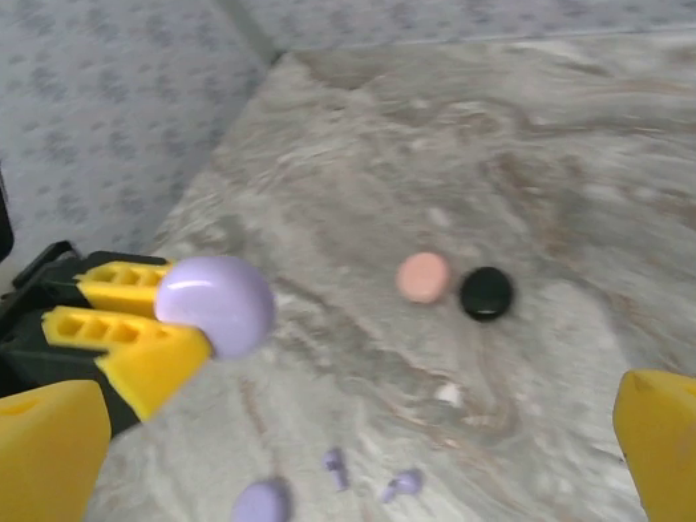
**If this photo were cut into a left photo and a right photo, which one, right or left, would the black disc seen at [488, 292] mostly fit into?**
Right

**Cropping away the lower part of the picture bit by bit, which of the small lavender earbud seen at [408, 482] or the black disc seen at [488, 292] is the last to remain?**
The black disc

